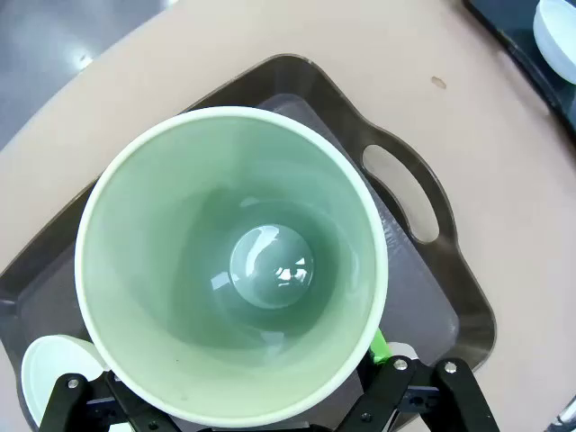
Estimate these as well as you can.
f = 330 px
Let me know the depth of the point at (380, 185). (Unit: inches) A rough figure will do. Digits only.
10

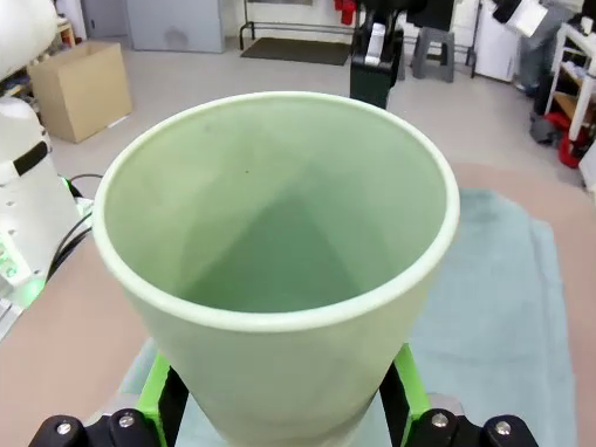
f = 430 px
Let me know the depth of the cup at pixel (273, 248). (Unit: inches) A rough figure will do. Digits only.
6

